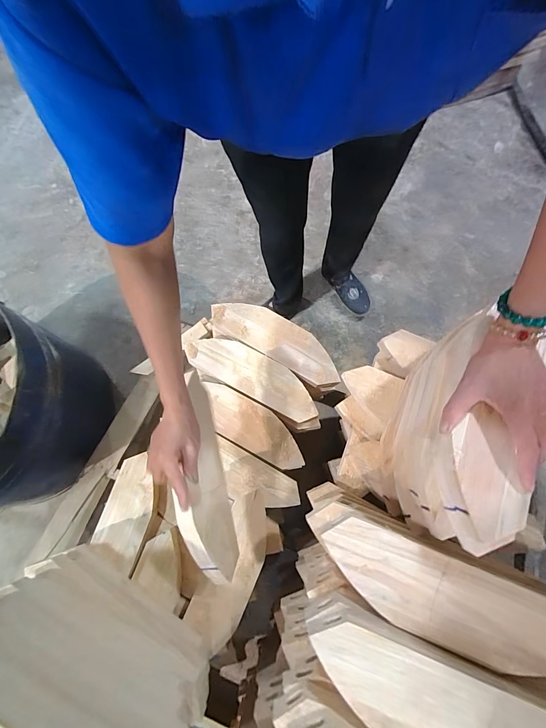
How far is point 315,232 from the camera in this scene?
127.1 cm

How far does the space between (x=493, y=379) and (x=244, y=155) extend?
21.82 inches

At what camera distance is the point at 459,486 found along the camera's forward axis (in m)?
0.344

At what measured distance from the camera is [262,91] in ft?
0.719

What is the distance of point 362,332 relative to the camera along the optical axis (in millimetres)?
1132

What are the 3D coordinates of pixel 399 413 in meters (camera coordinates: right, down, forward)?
(0.207, 0.082, 0.526)

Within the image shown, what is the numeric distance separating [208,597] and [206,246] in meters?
1.088

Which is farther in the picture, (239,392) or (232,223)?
(232,223)

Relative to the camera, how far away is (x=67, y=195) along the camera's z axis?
135.2 centimetres

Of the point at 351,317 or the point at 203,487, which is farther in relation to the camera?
the point at 351,317

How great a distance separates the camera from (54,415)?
809mm

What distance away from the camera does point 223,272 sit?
1.209 metres

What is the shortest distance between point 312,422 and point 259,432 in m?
0.120

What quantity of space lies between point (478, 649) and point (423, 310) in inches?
37.89

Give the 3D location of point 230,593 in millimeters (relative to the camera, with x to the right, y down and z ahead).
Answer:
(-76, 416, 563)

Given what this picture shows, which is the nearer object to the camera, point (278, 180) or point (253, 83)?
point (253, 83)

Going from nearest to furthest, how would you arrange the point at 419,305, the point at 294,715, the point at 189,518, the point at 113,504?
the point at 294,715, the point at 189,518, the point at 113,504, the point at 419,305

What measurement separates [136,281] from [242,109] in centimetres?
23.0

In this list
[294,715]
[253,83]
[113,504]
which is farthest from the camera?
[113,504]

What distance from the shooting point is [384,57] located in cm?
21.5

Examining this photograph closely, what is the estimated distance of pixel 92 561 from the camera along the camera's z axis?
553 millimetres

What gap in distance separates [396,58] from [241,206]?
116.6 centimetres

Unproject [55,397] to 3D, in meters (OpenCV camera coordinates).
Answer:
(-0.551, 0.087, 0.807)
